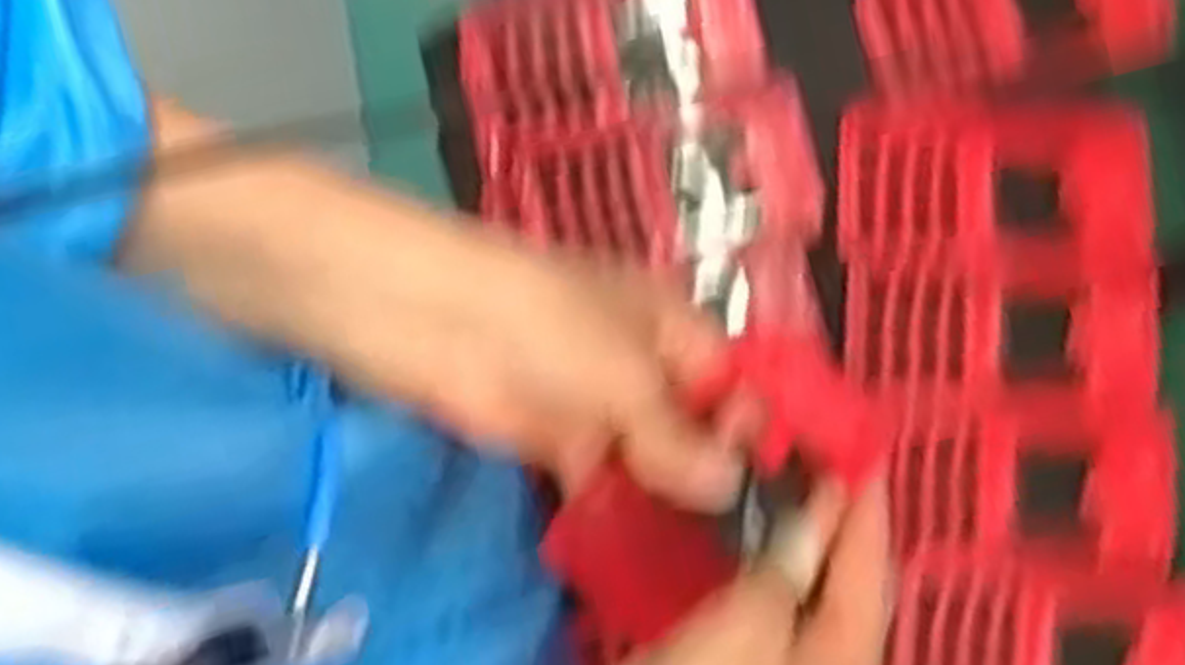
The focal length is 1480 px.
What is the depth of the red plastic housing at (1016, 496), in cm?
58.5
